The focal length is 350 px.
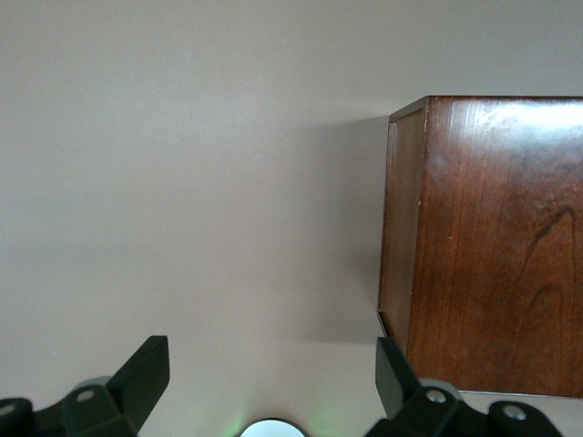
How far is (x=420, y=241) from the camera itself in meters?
0.393

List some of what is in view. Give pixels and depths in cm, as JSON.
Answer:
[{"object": "mahogany box", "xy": [483, 246], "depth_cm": 38.8}]

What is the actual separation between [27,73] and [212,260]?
1.476 ft

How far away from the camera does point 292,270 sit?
0.634m

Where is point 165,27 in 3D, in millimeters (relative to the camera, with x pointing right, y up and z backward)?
(-210, 317, -569)

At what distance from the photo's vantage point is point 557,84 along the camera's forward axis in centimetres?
54.3

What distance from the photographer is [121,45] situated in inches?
22.82

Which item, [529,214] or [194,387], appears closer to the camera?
[529,214]

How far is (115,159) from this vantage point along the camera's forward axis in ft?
2.030

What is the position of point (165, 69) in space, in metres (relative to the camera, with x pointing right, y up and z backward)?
(-0.214, 0.254, -0.582)

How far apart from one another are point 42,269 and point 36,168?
0.193 meters

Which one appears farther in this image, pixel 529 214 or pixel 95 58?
pixel 95 58

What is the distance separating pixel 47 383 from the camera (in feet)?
2.354

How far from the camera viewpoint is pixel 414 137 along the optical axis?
419mm

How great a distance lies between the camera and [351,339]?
65.1 centimetres

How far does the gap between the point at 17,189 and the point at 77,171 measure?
12.5 cm

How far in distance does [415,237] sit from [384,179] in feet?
0.693
